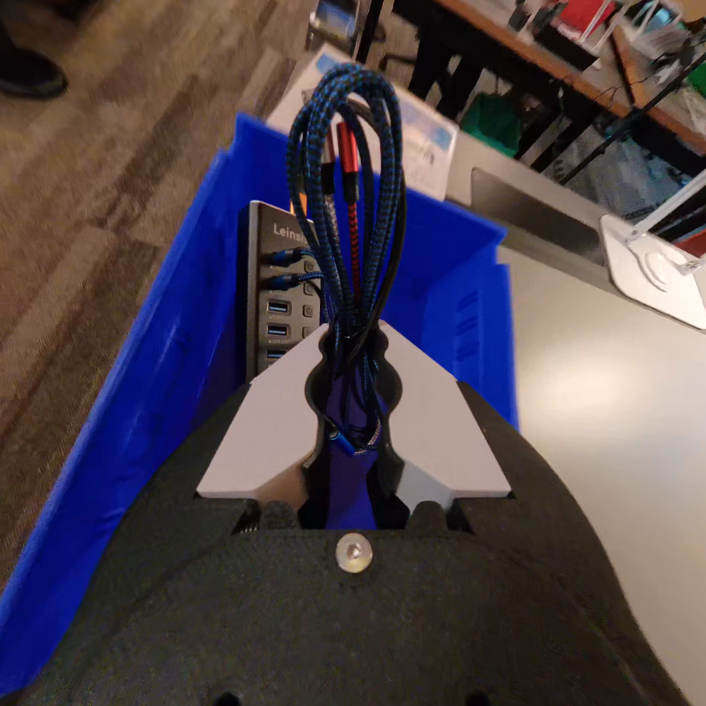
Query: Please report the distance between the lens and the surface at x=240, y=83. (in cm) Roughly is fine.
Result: 153 cm
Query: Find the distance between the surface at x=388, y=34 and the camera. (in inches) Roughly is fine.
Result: 86 in
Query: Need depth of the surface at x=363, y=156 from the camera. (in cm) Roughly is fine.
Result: 10 cm
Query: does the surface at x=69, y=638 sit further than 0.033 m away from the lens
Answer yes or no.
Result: yes
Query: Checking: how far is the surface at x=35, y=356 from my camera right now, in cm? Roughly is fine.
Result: 91 cm
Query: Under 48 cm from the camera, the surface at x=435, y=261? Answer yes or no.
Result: yes
